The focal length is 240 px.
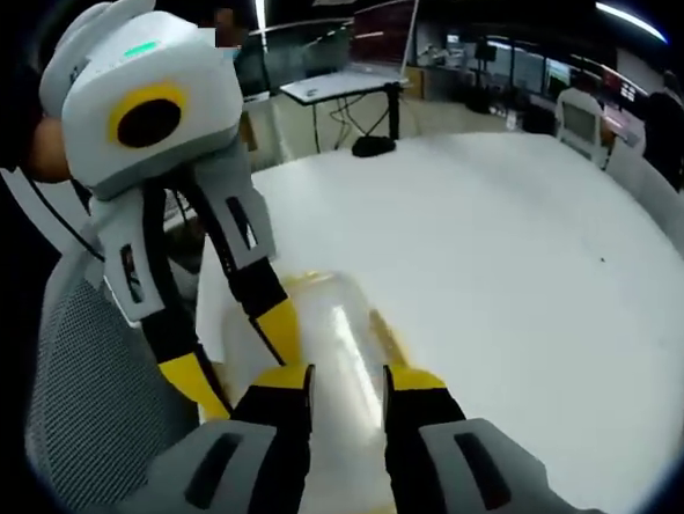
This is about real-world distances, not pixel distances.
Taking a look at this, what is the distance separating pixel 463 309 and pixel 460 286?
2.9cm

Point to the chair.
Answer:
(81,369)

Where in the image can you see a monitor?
(382, 31)

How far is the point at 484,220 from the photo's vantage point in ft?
1.02

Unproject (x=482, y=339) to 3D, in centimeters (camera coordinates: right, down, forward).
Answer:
(13.4, 7.9, 19.8)

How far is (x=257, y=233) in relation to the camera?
0.12m

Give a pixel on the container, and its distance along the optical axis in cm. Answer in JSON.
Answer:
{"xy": [338, 317], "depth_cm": 23.7}

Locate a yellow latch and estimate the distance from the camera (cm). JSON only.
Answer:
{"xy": [387, 330], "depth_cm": 22.2}

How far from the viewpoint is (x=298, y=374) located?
9.6 cm

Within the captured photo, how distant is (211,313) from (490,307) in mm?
312

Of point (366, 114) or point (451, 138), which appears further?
point (366, 114)

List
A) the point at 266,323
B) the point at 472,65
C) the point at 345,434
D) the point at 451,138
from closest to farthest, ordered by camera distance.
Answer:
the point at 266,323, the point at 345,434, the point at 451,138, the point at 472,65

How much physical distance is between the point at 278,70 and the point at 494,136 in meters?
4.84

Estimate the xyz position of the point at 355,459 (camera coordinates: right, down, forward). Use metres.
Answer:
(0.010, 0.158, 0.144)

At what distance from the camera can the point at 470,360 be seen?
0.613 ft

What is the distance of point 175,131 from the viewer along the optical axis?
0.212 feet

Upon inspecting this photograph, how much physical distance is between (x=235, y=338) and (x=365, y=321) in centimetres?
13.6

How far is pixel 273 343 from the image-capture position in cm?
11.6

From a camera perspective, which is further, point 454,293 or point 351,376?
point 454,293

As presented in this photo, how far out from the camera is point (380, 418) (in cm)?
16.6

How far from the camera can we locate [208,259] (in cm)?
31.9
